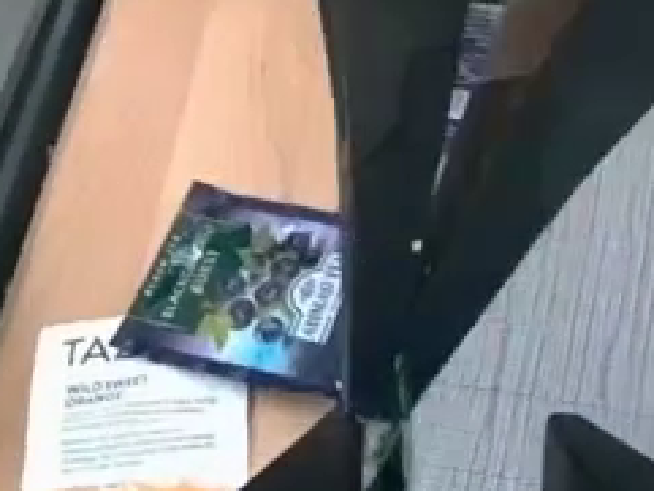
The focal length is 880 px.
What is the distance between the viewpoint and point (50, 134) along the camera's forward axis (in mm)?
336

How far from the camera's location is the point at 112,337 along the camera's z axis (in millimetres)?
274

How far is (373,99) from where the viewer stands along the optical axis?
0.111 meters

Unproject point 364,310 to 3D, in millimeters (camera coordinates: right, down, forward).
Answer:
(5, 9, 120)

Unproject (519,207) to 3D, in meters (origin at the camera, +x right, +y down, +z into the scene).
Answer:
(0.025, -0.005, 0.115)

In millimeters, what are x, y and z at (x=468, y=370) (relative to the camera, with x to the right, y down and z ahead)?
(41, 36, 250)

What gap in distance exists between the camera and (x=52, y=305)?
293 mm

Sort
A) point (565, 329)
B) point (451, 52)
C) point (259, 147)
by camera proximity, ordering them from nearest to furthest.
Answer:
point (451, 52)
point (565, 329)
point (259, 147)

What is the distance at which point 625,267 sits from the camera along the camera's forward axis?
0.840 ft

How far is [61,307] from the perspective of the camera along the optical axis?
0.958 feet

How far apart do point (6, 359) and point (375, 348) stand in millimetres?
200

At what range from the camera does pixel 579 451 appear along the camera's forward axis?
0.092 m

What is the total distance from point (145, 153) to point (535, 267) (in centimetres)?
14.4

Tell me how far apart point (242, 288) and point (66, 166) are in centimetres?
9.6

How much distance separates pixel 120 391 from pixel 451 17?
0.188 meters

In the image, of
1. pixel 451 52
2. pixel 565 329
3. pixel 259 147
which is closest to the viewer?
pixel 451 52

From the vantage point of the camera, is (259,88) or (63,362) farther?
(259,88)

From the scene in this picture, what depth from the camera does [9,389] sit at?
28.0 centimetres

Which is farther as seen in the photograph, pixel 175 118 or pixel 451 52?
pixel 175 118

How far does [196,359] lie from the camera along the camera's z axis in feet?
0.858

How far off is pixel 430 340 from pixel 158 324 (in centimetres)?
16.4

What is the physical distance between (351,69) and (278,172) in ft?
0.632
